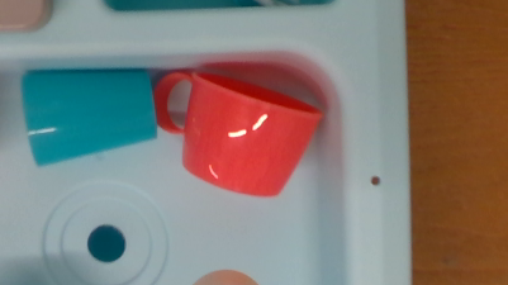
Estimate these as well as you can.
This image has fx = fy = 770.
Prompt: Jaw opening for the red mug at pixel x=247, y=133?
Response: 4.4 centimeters

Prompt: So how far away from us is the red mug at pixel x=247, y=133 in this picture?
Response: 31.2 centimeters

